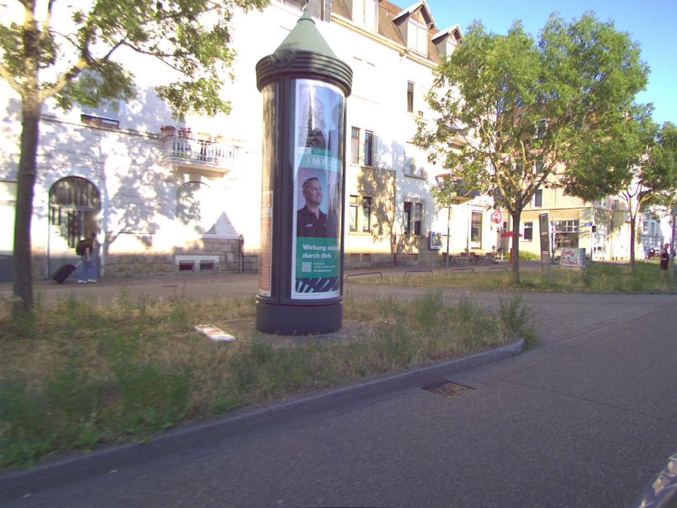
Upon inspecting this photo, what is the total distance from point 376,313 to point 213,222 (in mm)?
10894

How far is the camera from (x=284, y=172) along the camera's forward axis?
21.9 ft

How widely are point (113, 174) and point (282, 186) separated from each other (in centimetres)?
1073

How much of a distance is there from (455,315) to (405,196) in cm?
1632

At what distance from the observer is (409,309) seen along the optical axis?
333 inches

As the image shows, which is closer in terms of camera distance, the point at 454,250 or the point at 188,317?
the point at 188,317

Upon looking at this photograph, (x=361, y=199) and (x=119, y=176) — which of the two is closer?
(x=119, y=176)

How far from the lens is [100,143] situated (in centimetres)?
1446

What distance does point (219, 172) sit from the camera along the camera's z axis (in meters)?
17.1

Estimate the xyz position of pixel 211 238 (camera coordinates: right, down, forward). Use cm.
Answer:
(-508, -57, 1687)

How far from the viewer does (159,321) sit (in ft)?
23.2

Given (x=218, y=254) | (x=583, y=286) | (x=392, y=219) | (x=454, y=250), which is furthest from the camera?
(x=454, y=250)

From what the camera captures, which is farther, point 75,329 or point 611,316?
point 611,316

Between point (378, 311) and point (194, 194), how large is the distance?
36.0 ft

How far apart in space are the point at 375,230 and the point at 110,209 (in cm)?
1248

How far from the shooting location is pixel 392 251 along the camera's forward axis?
75.5 feet

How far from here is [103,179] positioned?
14575mm

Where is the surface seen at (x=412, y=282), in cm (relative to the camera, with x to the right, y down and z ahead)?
(268, 98, 1504)

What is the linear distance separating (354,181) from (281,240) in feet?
49.2

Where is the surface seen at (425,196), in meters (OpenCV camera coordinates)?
(5.15, -3.30, 24.90)

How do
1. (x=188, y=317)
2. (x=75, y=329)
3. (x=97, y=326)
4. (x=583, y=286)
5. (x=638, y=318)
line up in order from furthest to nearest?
1. (x=583, y=286)
2. (x=638, y=318)
3. (x=188, y=317)
4. (x=97, y=326)
5. (x=75, y=329)

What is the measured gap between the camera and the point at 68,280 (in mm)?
13823

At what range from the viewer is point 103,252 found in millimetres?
14678
